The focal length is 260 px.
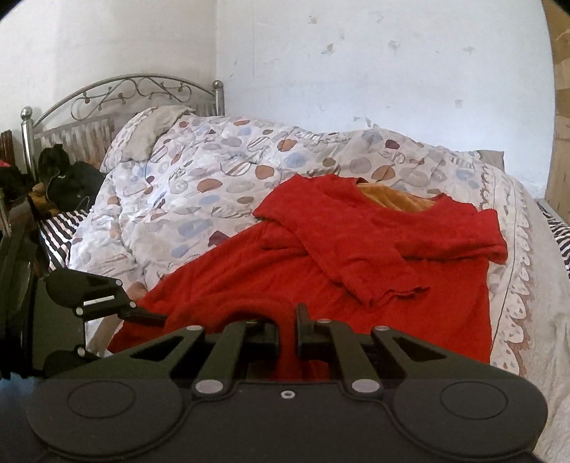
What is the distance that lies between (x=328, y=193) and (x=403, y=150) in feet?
1.084

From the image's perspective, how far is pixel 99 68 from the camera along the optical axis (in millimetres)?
1000

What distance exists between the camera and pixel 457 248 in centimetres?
30.4

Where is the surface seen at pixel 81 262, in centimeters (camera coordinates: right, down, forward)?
(-39.9, 3.5, 40.0)

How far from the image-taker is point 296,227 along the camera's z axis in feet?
1.197

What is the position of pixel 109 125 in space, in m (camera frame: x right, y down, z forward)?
(-1.048, -0.702, 1.194)

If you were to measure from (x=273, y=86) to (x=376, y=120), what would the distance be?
2.457 feet

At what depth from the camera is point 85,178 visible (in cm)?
87.0

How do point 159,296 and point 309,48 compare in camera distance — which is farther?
point 309,48

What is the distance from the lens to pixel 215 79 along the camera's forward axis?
5.797ft

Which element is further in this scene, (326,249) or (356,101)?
(356,101)

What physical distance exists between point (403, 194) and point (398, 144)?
0.936 ft

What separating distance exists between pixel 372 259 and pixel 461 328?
12.7 cm

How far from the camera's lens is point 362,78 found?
128.0cm

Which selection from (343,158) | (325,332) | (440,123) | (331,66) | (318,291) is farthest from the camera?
(331,66)

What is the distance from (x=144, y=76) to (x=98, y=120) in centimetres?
41.9

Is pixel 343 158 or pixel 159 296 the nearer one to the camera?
pixel 159 296

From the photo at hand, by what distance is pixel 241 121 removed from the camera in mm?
912

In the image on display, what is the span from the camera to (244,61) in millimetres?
1610

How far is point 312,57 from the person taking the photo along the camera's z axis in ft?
4.477

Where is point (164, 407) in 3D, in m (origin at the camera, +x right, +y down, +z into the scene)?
(-0.026, 0.035, 0.044)

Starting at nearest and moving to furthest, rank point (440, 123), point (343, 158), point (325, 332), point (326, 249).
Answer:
1. point (325, 332)
2. point (326, 249)
3. point (343, 158)
4. point (440, 123)

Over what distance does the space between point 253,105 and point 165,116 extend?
93.4 cm
